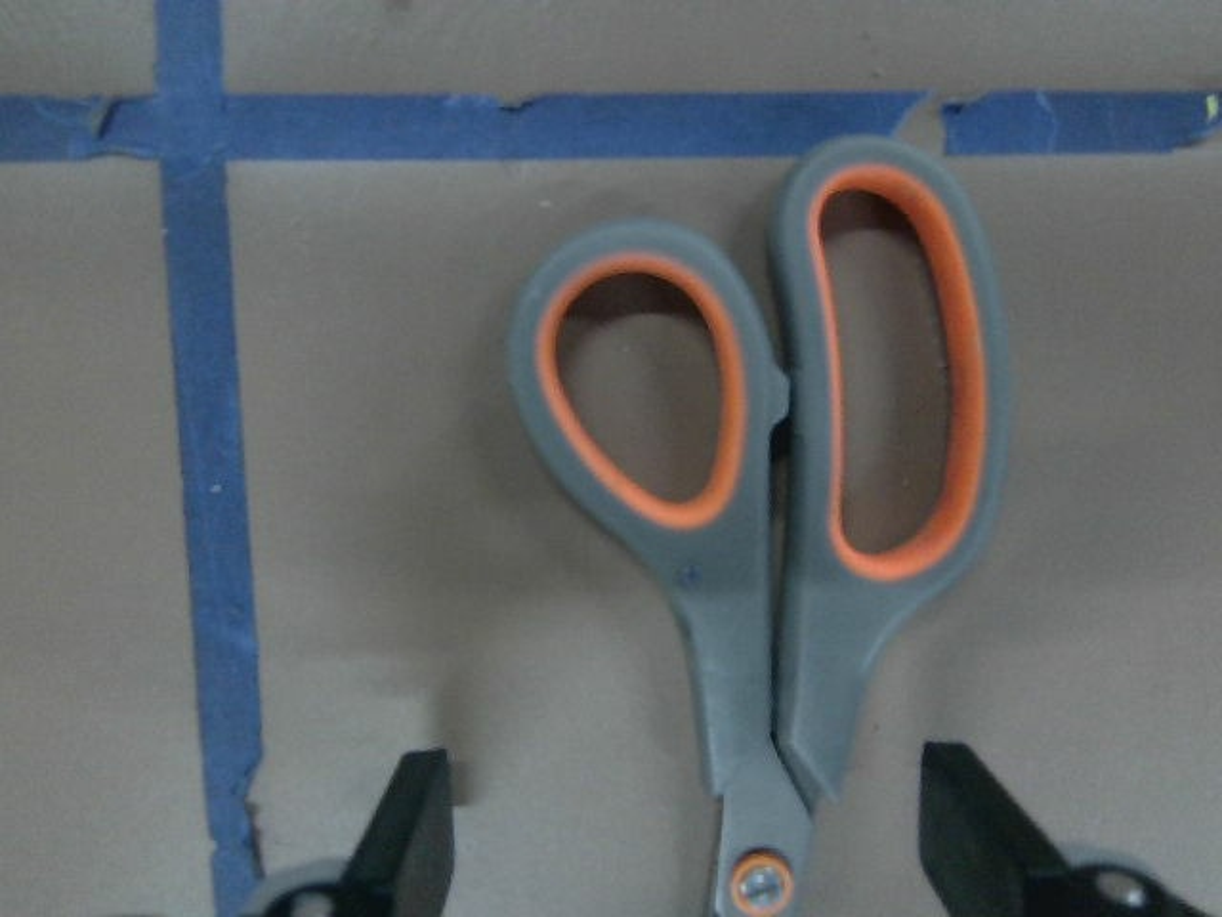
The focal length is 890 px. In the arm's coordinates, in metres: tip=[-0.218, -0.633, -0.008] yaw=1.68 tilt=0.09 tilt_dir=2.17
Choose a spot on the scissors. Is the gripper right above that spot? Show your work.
Scissors: at (778, 698)
Going straight down, the gripper lands at: (680, 778)
Gap right in the picture ~ 0.015 m
Gap up in the picture ~ 0.017 m
Picture right, in the arm's axes = (cos(yaw), sin(yaw)) = (cos(1.68), sin(1.68)) = (-0.109, 0.994)
Picture up, in the arm's axes = (-sin(yaw), cos(yaw)) = (-0.994, -0.109)
Move = gap right * picture right + gap up * picture up = 0.015 * (-0.109, 0.994) + 0.017 * (-0.994, -0.109) = (-0.019, 0.013) m
Target = tip + move = (-0.218, -0.633) + (-0.019, 0.013) = (-0.237, -0.620) m
Distance to move = sqrt((-0.019)**2 + 0.013**2) = 0.023 m
Lined up (within 0.02 m)? 0.023 >= 0.02, so no
